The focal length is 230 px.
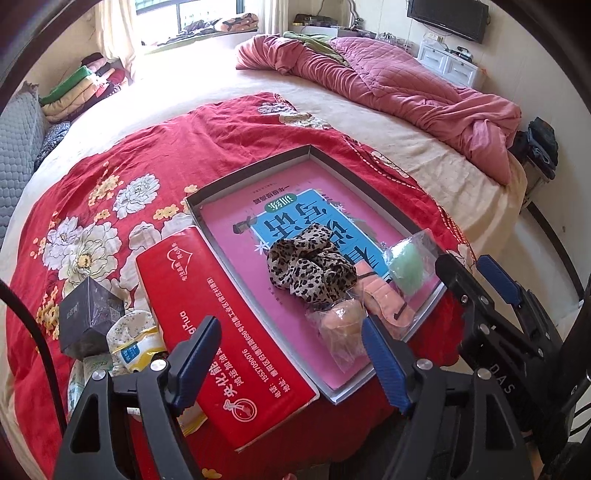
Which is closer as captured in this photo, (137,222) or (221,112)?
(137,222)

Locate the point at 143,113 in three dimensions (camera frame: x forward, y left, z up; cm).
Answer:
(54.5, 52.8, 51.2)

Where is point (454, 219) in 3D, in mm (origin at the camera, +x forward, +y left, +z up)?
(325, -287, 70)

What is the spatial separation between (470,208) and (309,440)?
47.2 centimetres

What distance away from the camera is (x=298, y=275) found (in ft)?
0.735

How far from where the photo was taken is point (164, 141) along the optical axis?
417mm

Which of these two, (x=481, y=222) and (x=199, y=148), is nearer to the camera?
(x=481, y=222)

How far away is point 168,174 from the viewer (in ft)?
1.162

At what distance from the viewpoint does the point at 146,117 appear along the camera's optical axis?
51.8 centimetres

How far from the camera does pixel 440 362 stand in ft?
0.732

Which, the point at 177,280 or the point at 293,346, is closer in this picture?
the point at 177,280

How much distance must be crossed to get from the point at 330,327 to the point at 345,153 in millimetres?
323

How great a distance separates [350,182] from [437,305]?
0.217 m

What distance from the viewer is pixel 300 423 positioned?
0.586ft

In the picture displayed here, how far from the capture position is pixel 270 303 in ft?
0.782

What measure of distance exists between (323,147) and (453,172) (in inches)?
12.36

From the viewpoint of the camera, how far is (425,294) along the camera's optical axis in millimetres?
245

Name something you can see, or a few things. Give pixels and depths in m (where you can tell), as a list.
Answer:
- dark small box [89,314]
- bagged peach sponge [340,323]: 0.187 m
- shallow grey tray [259,164]: 0.320 m
- red floral cloth [155,155]: 0.392 m
- bagged pink puff [384,297]: 0.222 m
- leopard-print scrunchie [310,268]: 0.224 m
